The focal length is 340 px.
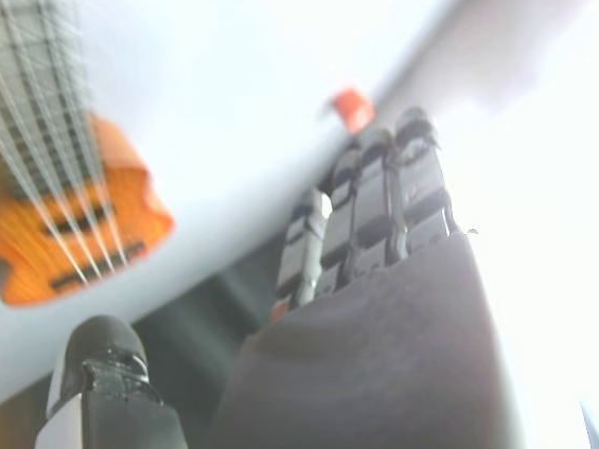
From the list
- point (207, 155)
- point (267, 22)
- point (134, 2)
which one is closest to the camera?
point (134, 2)

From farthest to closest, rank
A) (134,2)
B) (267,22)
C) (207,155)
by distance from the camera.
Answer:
(207,155) → (267,22) → (134,2)

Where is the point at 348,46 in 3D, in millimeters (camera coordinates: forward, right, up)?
(265, 38, 138)

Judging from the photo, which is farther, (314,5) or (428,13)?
(428,13)

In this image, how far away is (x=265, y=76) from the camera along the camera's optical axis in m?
0.231

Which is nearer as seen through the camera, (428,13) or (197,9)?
(197,9)

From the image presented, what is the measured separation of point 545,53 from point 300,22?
25.7 centimetres

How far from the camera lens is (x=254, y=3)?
6.54 inches

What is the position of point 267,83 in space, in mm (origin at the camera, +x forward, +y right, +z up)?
(240, -22, 98)

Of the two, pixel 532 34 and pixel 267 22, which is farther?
pixel 532 34

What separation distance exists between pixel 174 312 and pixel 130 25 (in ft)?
2.093

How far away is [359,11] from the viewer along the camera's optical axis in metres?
0.231

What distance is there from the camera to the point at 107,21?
0.127m

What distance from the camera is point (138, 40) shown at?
14.4 cm

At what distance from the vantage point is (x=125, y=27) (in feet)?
0.439

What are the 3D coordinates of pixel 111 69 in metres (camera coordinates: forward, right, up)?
(0.149, -0.081, 0.067)

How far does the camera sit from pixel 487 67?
34.7 cm

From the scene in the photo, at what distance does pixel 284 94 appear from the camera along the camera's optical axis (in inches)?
10.63

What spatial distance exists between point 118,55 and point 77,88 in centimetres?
2.2

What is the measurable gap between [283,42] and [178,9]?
8.1 centimetres

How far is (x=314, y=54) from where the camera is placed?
24.5 cm

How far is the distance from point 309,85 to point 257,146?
7.5 centimetres

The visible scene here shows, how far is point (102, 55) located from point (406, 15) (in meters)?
0.243
